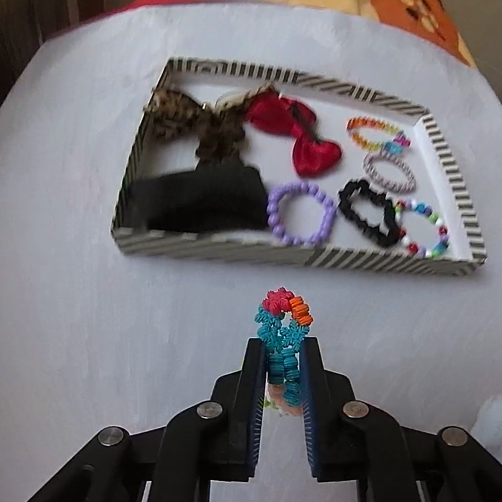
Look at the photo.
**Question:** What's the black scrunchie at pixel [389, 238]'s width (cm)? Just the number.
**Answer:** 6.9

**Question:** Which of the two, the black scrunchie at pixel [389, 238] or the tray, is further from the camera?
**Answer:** tray

